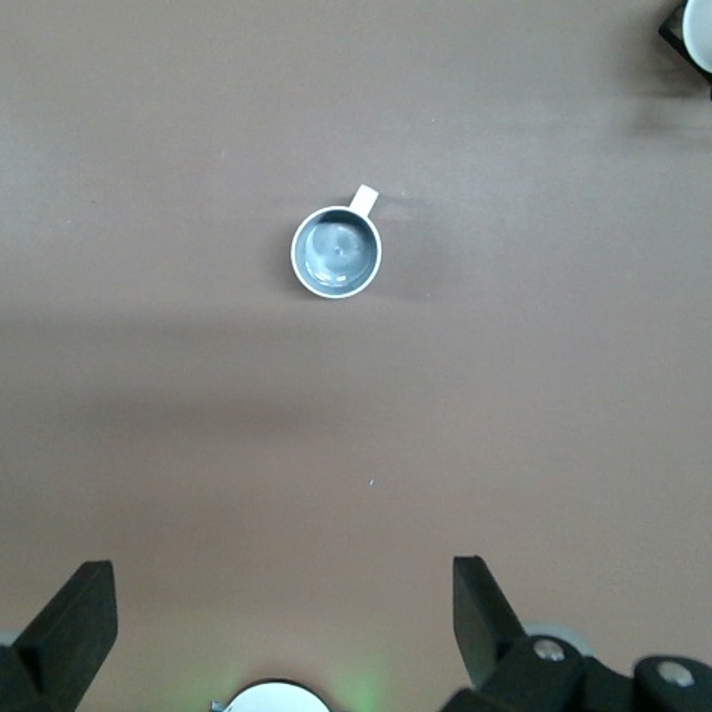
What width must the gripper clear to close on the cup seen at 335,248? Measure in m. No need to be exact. 0.09
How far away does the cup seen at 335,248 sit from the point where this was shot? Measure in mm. 611
